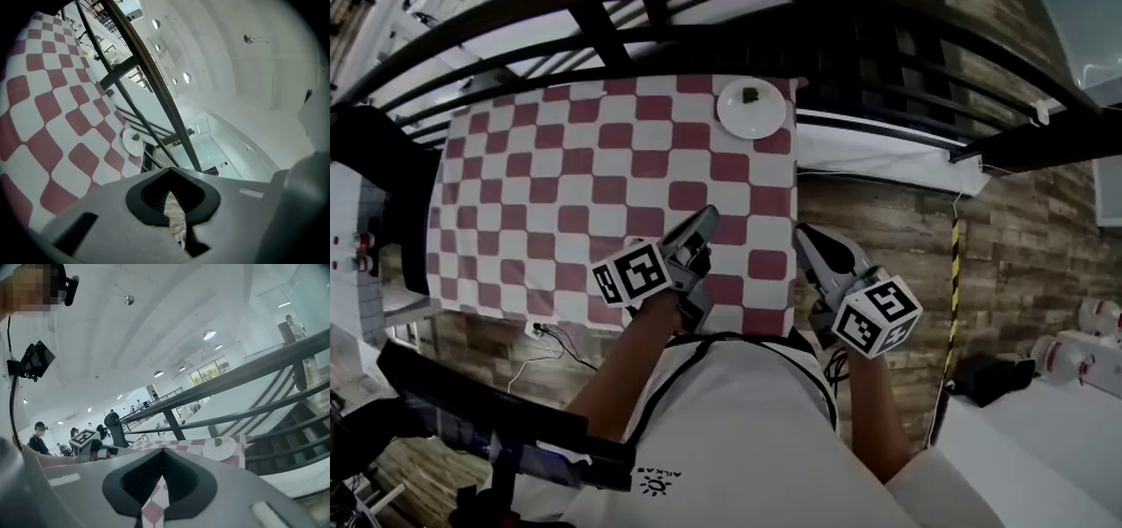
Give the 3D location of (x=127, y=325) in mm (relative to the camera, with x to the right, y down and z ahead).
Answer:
(-1326, -2563, 2873)

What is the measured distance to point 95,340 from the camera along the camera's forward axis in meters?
2.685

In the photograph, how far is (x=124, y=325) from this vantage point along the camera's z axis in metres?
2.819

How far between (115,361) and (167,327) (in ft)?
9.646

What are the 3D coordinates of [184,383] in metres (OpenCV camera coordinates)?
(1.372, -0.863, 6.549)

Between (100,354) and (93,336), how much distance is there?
989 millimetres

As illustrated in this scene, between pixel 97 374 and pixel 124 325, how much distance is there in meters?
2.894

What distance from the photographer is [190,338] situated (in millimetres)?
4810

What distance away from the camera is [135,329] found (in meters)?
3.195

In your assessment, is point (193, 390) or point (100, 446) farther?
point (193, 390)

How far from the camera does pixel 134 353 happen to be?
4513 millimetres

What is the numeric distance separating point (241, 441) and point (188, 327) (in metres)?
5.121

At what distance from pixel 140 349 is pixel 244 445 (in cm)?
504.1

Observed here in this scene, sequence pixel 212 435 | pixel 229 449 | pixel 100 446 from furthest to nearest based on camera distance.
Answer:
pixel 212 435
pixel 229 449
pixel 100 446

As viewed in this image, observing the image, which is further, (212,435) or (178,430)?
(212,435)

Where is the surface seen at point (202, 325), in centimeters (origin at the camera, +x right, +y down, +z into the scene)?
(188.3, -357.6, 407.4)

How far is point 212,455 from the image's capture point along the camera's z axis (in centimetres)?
33.3

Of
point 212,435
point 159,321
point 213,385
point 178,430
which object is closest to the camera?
point 213,385

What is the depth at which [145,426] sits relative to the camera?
14.093ft

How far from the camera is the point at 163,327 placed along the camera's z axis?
365.2cm

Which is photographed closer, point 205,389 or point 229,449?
point 229,449

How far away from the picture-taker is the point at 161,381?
654.3cm

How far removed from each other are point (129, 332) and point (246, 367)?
13.419ft
